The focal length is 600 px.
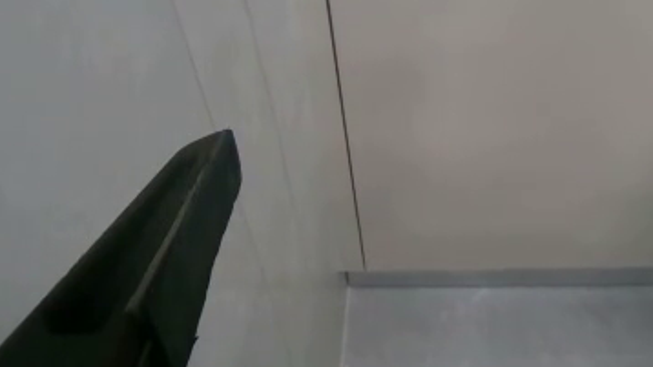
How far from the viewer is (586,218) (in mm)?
592

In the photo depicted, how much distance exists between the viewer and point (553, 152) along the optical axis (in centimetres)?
53.5

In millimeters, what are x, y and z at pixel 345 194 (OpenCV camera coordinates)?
(21, 11, 609)

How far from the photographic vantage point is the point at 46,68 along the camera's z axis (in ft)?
0.582

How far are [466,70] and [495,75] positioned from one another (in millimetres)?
26

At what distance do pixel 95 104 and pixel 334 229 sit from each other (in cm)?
45.8

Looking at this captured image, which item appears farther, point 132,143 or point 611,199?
point 611,199

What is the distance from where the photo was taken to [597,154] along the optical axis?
532 millimetres

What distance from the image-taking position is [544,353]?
2.299 ft

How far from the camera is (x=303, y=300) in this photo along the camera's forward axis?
20.03 inches

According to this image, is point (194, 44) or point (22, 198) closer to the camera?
point (22, 198)

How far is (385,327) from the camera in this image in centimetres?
74.5

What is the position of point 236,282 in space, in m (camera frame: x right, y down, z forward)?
(-0.049, 0.055, 0.347)

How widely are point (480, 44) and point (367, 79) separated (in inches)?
3.85

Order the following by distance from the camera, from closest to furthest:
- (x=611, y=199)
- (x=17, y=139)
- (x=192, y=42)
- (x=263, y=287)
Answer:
1. (x=17, y=139)
2. (x=192, y=42)
3. (x=263, y=287)
4. (x=611, y=199)

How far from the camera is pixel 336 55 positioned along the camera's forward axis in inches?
19.32

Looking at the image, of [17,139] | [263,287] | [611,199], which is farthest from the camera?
[611,199]

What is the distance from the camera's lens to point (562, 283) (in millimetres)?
748

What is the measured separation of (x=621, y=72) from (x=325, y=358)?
0.396 m

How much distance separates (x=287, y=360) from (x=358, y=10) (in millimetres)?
271

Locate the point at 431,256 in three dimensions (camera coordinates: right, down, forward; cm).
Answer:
(11.8, 8.1, 65.4)

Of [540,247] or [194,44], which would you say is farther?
[540,247]

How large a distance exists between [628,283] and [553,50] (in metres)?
0.430
